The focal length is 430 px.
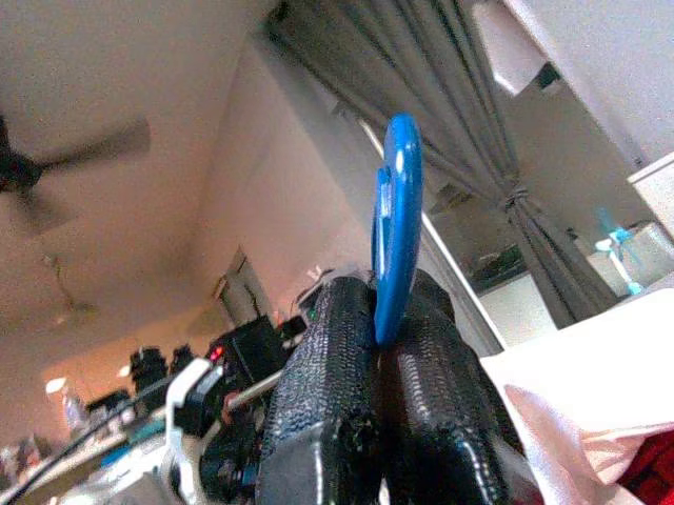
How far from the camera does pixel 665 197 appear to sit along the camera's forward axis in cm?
97.1

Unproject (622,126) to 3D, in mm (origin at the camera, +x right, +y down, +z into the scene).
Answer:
(859, -365, 1254)

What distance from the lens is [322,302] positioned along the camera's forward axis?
0.077 m

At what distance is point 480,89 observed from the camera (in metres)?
1.415

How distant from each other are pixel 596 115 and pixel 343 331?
60.37 inches

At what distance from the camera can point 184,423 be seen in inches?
13.01

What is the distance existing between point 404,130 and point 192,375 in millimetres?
333

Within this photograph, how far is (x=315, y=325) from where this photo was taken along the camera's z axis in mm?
70

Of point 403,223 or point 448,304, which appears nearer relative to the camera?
point 403,223

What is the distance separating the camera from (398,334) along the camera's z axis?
0.069 meters

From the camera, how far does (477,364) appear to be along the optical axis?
2.64 inches

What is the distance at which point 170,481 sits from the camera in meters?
0.312

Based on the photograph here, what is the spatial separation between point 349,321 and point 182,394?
0.307 m

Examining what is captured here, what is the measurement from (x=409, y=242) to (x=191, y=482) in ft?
1.085

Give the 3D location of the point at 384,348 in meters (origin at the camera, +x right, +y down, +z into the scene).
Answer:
(0.008, 0.016, 0.069)

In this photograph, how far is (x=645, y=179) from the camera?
98.4 centimetres

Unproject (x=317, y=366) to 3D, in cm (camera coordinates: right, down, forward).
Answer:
(-0.3, 1.7, 6.1)

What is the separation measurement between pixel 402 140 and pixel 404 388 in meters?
0.037
